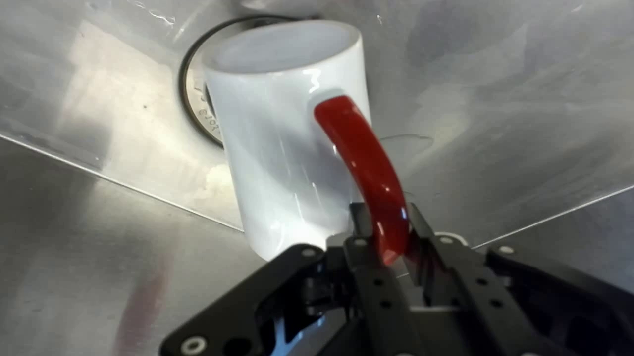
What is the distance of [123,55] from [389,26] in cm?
14.6

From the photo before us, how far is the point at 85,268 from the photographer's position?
0.243 meters

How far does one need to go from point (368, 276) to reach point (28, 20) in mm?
208

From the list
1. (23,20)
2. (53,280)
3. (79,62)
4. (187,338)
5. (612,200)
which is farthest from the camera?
(612,200)

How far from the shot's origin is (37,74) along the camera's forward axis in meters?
0.207

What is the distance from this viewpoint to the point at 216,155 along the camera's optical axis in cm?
27.1

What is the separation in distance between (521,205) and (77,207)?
36.6cm

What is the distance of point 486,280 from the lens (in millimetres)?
98

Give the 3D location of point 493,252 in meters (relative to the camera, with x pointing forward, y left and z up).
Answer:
(0.119, -0.057, -0.024)

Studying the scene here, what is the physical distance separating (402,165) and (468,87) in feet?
0.269

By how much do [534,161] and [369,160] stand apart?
207 millimetres

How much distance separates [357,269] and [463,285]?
28 millimetres

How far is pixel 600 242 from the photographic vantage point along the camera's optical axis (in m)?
0.317

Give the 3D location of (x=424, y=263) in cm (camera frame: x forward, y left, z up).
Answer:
(13.1, -3.8, -3.0)

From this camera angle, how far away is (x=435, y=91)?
225 mm

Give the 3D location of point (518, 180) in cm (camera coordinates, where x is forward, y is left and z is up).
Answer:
(30.4, -16.7, -0.1)

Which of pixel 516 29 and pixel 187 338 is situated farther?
pixel 516 29

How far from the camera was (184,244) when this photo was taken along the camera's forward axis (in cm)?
30.4

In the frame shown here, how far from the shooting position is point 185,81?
21.7 cm

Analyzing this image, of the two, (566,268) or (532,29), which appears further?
(532,29)

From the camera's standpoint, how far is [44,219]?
0.239m

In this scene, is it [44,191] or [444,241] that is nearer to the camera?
[444,241]

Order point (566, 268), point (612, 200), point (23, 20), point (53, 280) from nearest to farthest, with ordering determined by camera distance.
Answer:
1. point (566, 268)
2. point (23, 20)
3. point (53, 280)
4. point (612, 200)
